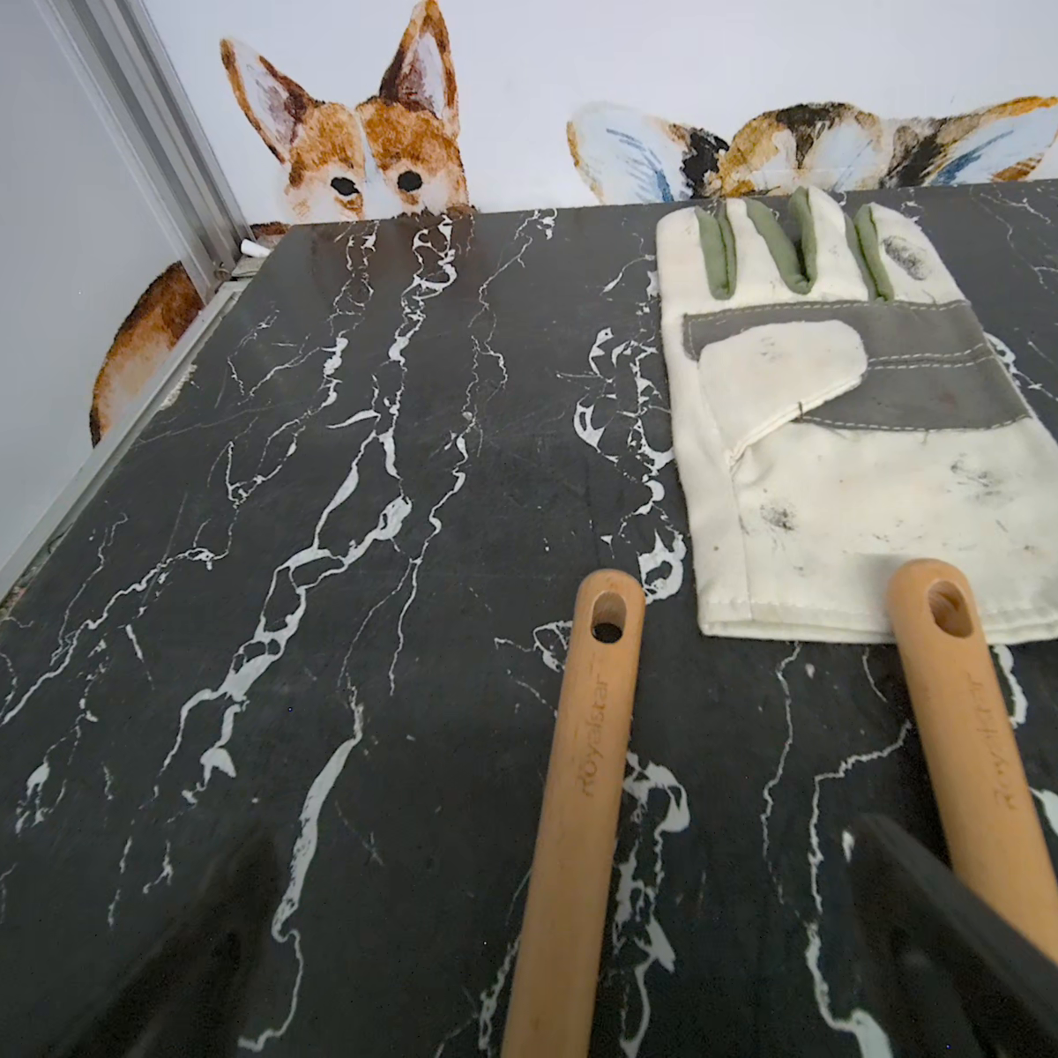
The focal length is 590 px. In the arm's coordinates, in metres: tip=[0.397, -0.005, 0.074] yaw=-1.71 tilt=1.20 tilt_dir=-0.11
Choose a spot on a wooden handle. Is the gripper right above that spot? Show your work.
Wooden handle: pixel (553, 994)
Spot straight below the gripper: (584, 912)
Offset right in the image ≈ -0.007 m
Offset up in the image ≈ -0.013 m
Image right, in the arm's axes = (cos(yaw), sin(yaw)) = (cos(-1.71), sin(-1.71)) = (-0.139, -0.990)
Image up, in the arm's axes = (-sin(yaw), cos(yaw)) = (0.990, -0.139)
Move = offset right · image right + offset up · image up = -0.007 · (-0.139, -0.990) + (-0.013) · (0.990, -0.139) = (-0.012, 0.009) m
Goal = tip + move = (0.397, -0.005) + (-0.012, 0.009) = (0.385, 0.004) m
Length of the move = √((-0.012)² + 0.009²) = 0.015 m
Lined up (within 0.02 m)? 0.015 < 0.02, so yes
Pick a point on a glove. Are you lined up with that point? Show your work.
Glove: pixel (864, 450)
Spot straight below the gripper: (584, 912)
Offset right in the image ≈ 0.104 m
Offset up in the image ≈ 0.134 m
Image right, in the arm's axes = (cos(yaw), sin(yaw)) = (cos(-1.71), sin(-1.71)) = (-0.139, -0.990)
Image up, in the arm's axes = (-sin(yaw), cos(yaw)) = (0.990, -0.139)
Move = offset right · image right + offset up · image up = 0.104 · (-0.139, -0.990) + 0.134 · (0.990, -0.139) = (0.118, -0.122) m
Goal = tip + move = (0.397, -0.005) + (0.118, -0.122) = (0.515, -0.127) m
Length of the move = √(0.118² + (-0.122)²) = 0.170 m
Lined up (within 0.02 m)? 0.170 ≥ 0.02, so no
